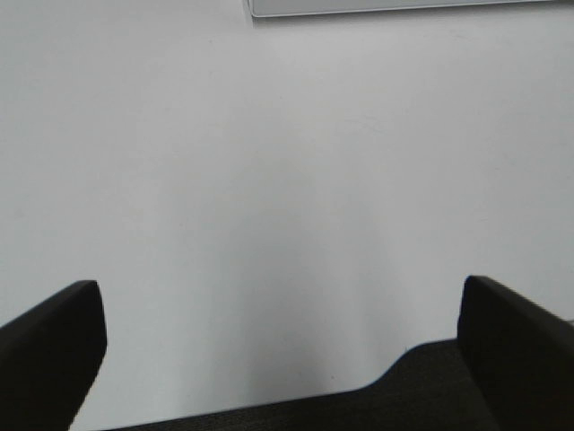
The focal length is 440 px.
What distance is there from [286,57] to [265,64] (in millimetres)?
21

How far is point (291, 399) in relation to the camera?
0.30 meters

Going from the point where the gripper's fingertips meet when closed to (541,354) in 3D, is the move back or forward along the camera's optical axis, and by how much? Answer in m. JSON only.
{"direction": "back", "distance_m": 0.032}

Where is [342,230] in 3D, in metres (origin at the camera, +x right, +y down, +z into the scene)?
(0.045, 0.027, 0.348)

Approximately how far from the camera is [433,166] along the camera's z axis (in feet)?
1.23

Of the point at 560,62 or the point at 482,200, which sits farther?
the point at 560,62

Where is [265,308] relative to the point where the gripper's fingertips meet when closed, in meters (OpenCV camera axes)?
(-0.015, 0.050, 0.200)

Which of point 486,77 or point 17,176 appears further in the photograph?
point 486,77

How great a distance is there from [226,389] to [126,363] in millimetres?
70

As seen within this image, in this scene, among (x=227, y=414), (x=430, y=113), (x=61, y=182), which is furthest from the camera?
(x=430, y=113)

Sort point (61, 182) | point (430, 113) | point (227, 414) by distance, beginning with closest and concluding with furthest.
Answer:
point (227, 414)
point (61, 182)
point (430, 113)

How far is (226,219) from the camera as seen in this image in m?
0.35

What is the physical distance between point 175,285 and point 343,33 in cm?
27.9

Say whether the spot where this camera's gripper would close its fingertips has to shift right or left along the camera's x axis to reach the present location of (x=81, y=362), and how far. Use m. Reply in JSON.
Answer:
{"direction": "left", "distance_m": 0.049}

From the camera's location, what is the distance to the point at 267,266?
1.095 feet

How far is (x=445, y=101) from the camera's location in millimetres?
400

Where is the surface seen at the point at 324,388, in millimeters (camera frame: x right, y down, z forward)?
(26, 131, 303)

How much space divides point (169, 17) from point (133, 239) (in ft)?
0.73

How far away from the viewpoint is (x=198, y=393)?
298 mm

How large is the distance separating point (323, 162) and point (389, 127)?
69 mm

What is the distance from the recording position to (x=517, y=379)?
3.80 inches

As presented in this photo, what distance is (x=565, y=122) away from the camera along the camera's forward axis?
0.40 metres

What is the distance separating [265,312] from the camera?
0.32 m

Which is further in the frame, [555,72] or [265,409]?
[555,72]

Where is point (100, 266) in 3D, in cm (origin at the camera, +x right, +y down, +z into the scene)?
(-13.6, 5.2, 32.9)

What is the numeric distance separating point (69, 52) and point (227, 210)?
0.21 meters

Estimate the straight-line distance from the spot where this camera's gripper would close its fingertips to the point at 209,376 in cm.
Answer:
20.9
